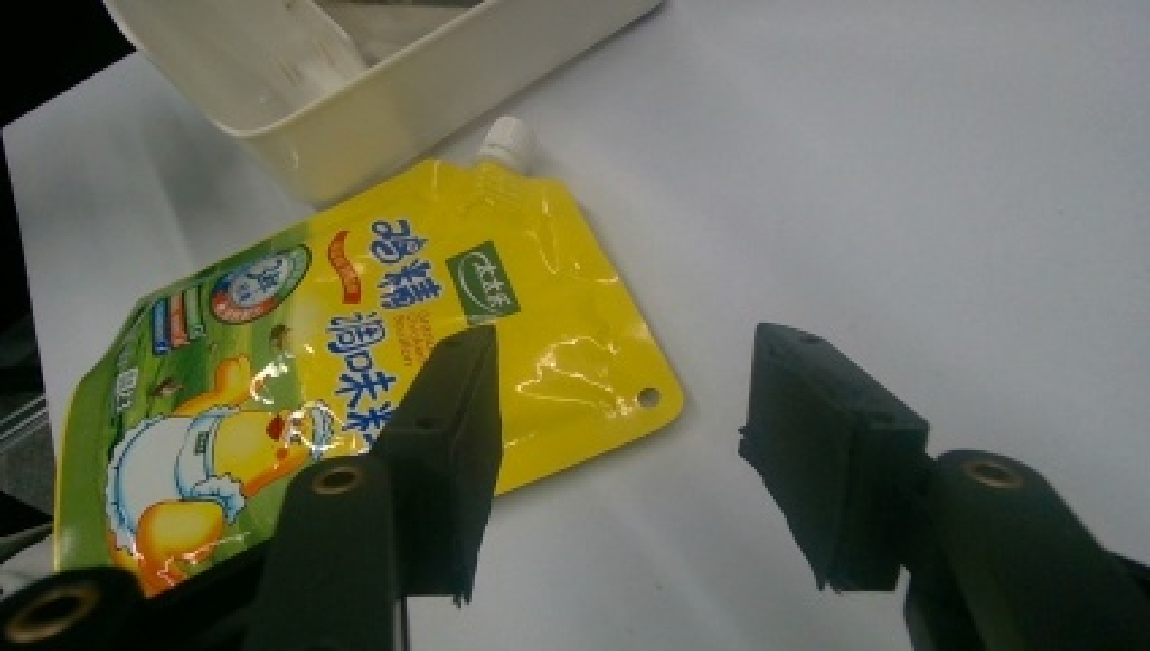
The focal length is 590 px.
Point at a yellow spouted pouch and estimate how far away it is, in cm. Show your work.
Location: (337, 356)
Opposite edges: (56, 490), (613, 268)
Size in the image = √((613 - 56)² + (490 - 268)²) = 600 px
True size ≈ 20.2 cm
Depth = focal length · true size / size in the image = 590 · 20.2 / 600 = 19.9 cm
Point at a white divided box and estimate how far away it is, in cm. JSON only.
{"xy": [410, 93], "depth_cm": 24.0}
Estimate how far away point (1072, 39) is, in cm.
22.9
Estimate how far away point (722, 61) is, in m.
0.27
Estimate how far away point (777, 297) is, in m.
0.20
